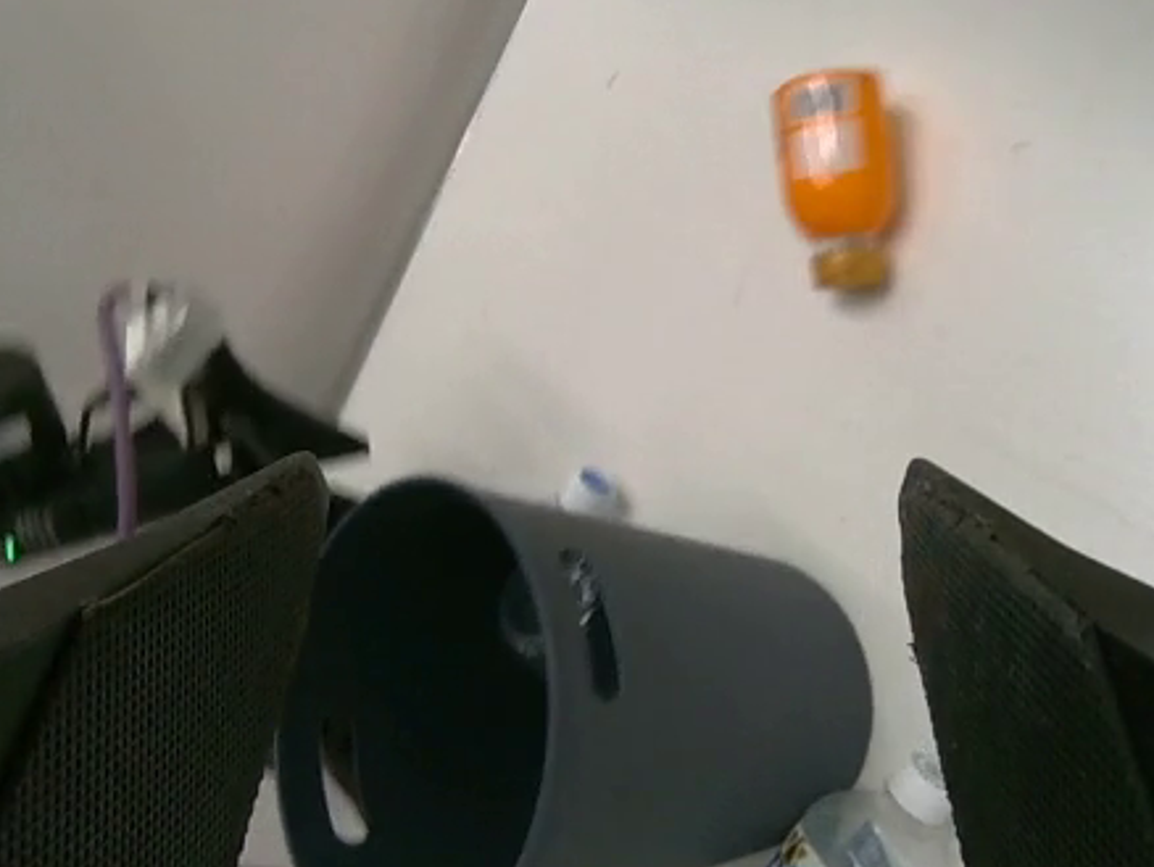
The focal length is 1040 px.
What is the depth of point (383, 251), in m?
1.020
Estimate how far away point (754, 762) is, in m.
0.461
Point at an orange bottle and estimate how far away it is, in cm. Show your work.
Pixel: (839, 156)
Endpoints: (820, 71), (864, 291)
Size in pixels = √((864 - 820)² + (291 - 71)²) = 224 px
Real size ≈ 12.4 cm
Depth = focal length × real size / size in pixels = 1040 × 12.4 / 224 = 57.6 cm
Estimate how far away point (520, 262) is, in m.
0.832
